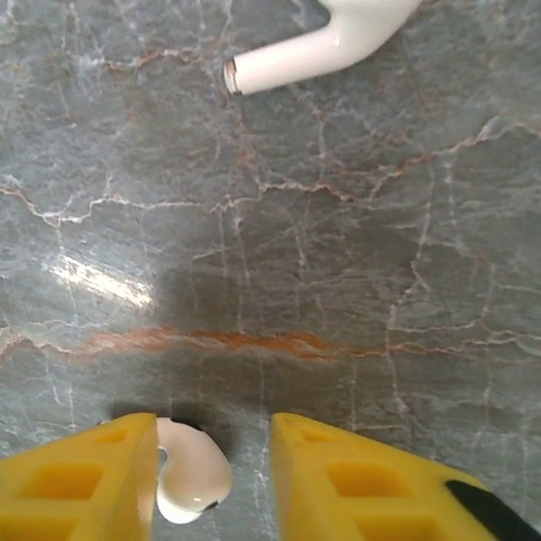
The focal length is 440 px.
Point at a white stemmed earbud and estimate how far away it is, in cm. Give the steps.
Pixel: (194, 476)
Edges: (194, 425), (194, 520)
Apparent size = 520 − 425 = 95 px
True size ≈ 2.0 cm
Distance from the camera = focal length × true size ÷ apparent size = 440 × 2.0 ÷ 95 = 9.3 cm
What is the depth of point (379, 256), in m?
0.08
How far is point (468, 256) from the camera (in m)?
0.08
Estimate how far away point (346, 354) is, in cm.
8.7
